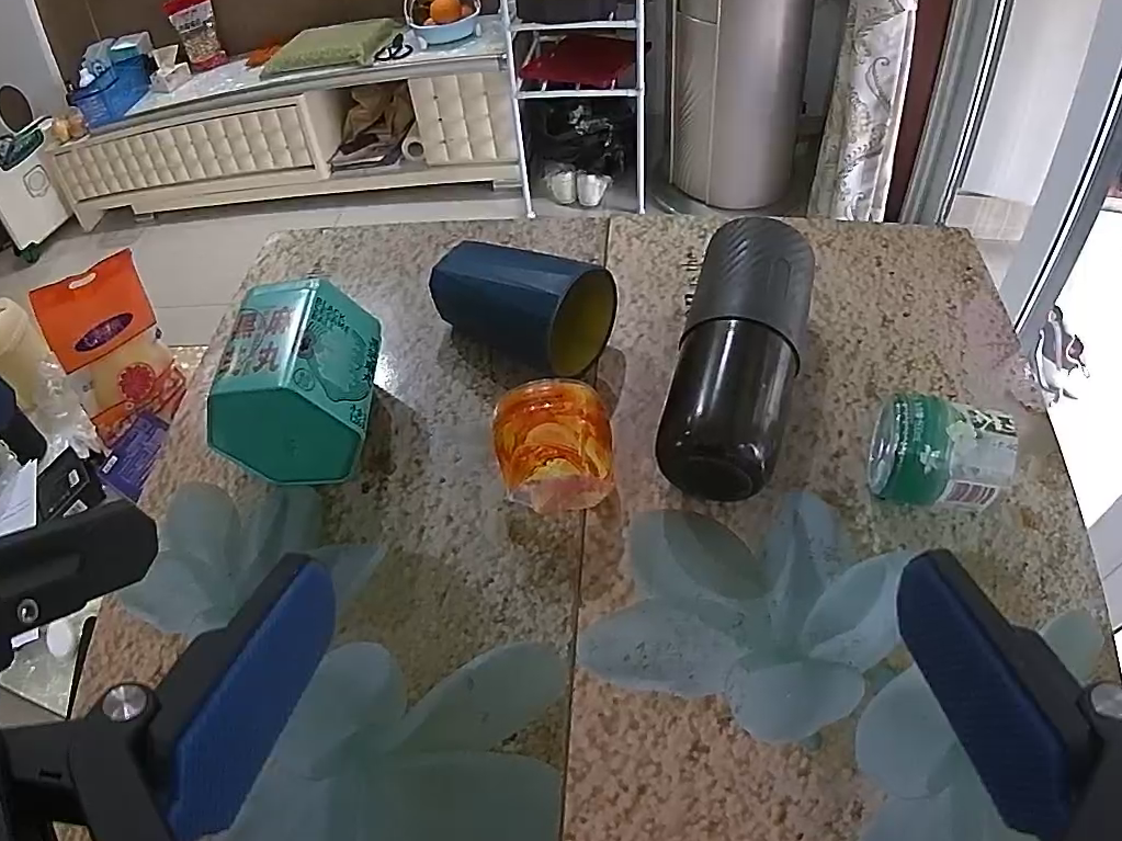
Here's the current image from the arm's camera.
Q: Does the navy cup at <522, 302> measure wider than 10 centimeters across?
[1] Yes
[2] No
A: 2
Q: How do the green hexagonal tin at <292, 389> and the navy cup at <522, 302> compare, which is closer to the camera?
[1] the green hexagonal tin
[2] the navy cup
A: 1
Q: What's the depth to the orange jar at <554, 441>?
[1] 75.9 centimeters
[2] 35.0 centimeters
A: 2
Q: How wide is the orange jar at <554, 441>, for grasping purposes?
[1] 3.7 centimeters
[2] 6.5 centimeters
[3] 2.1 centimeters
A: 2
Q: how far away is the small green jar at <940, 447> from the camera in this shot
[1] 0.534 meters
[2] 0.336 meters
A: 2
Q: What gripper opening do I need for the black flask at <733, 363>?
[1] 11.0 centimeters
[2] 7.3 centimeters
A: 2
